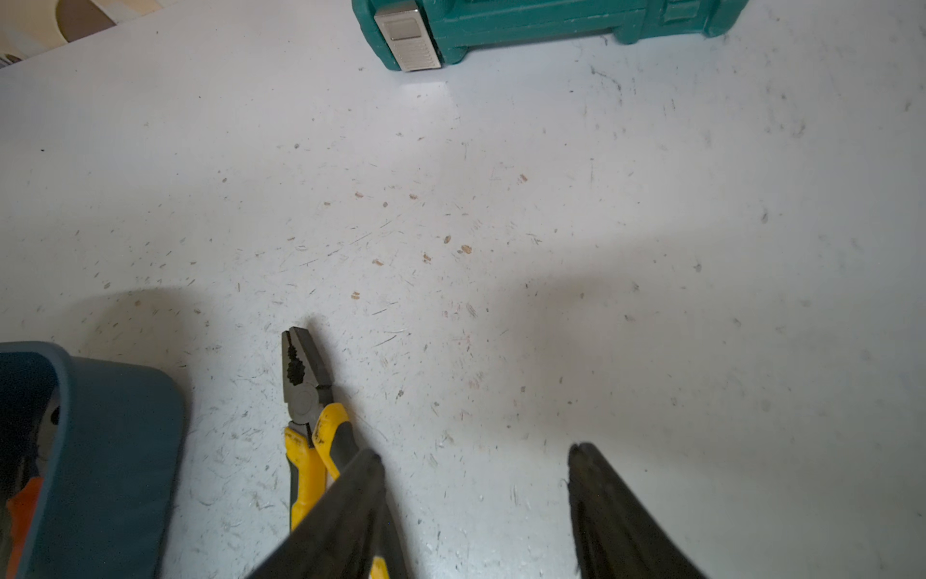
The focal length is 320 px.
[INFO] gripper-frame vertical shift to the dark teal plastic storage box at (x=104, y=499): Down: 0.08 m.
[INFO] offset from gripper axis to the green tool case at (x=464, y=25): Left: 0.01 m, up: 0.13 m.
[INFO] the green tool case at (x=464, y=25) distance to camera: 0.21 m.
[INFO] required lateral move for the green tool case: Left.
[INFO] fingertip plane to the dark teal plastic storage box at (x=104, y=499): 0.04 m.
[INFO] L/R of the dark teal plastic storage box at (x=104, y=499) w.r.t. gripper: Left.
